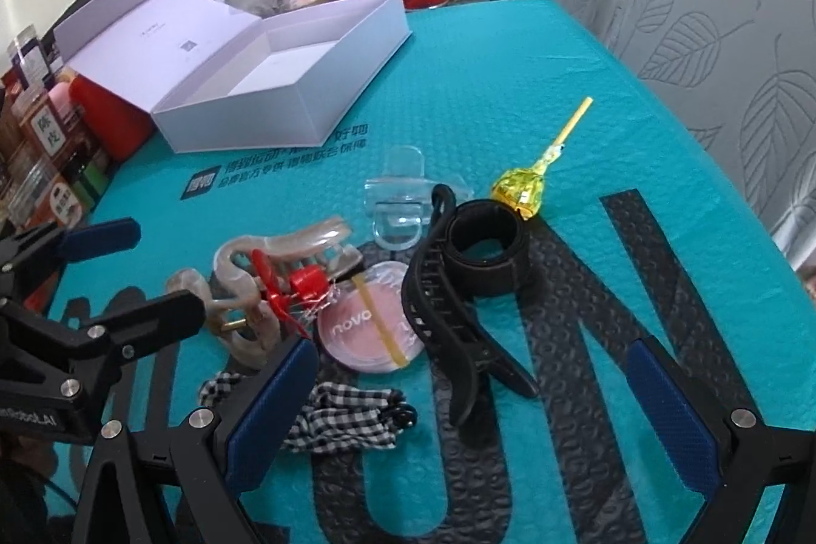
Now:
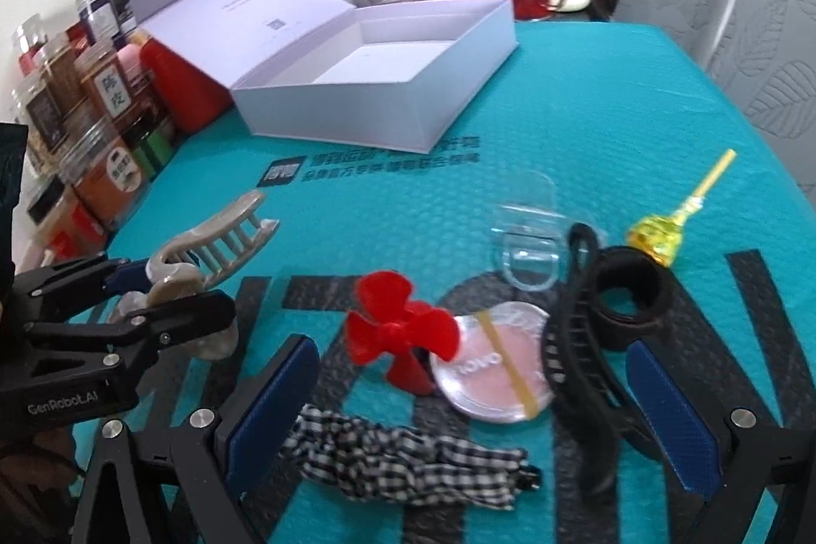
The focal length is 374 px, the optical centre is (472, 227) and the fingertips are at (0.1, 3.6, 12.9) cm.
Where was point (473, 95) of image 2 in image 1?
[365, 86]
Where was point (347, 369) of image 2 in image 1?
[256, 344]
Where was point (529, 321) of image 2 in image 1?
[395, 277]
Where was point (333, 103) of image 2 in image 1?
[238, 112]
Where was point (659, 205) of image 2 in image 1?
[532, 160]
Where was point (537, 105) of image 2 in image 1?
[423, 88]
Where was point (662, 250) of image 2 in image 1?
[523, 199]
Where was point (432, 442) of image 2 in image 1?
[316, 388]
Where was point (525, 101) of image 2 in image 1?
[412, 85]
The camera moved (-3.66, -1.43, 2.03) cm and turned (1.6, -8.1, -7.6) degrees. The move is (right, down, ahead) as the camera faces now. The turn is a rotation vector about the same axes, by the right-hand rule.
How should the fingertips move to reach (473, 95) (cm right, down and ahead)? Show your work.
Same point in image 1: (365, 86)
Lens distortion: too large to triangulate
Depth ≈ 31.2 cm
Right of the camera ≈ 0.1 cm
Down from the camera ≈ -11.5 cm
From the fingertips = (right, down, depth) − fingertips = (0.1, -11.5, 31.2) − (0.1, 3.6, 12.9) = (0.0, -15.1, 18.3) cm
Between the fingers? no
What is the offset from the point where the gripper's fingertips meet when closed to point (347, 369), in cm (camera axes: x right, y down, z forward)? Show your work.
Same point in image 1: (256, 344)
Lens distortion: noticeable, but triangulation still works here
With the camera's turn undone = (256, 344) rotated by (-1.6, 8.1, 7.6) degrees = (307, 322)
Disparity in y = 322 − 369 = -47 px
Pixels from centre = 322 − 227 = 95 px
Depth = (focal length × move down − pixels from centre × move ahead) / disparity = (374 × (-1.43) − 95 × 2.03) / (-47) = (-534.82 − 192.85) / (-47) = -727.67 / (-47) = 15.5 cm
Right of the camera ≈ -5.7 cm
Down from the camera ≈ 6.5 cm
From the fingertips = (right, down, depth) − fingertips = (-5.7, 6.5, 15.5) − (0.1, 3.6, 12.9) = (-5.8, 2.9, 2.6) cm
Between the fingers? no
